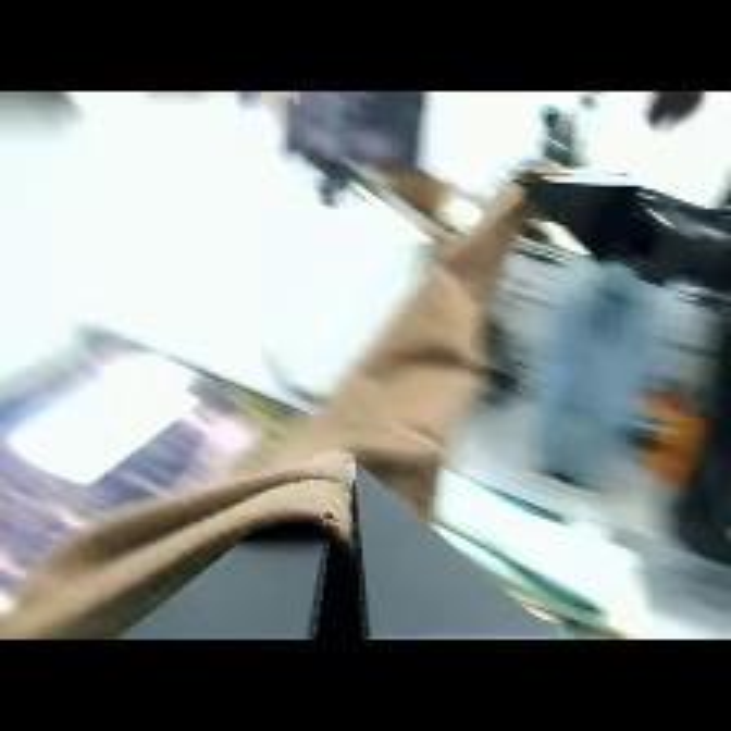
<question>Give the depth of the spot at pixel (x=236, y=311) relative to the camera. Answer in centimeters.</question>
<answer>177.4</answer>
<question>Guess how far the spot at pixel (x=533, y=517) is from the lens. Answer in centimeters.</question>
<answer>113.3</answer>
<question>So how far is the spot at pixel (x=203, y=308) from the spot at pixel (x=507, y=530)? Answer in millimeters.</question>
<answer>932</answer>
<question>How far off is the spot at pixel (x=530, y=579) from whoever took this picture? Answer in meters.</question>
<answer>1.043</answer>
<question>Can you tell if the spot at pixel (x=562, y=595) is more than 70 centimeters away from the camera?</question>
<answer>yes</answer>
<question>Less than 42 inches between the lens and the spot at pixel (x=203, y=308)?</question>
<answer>no</answer>
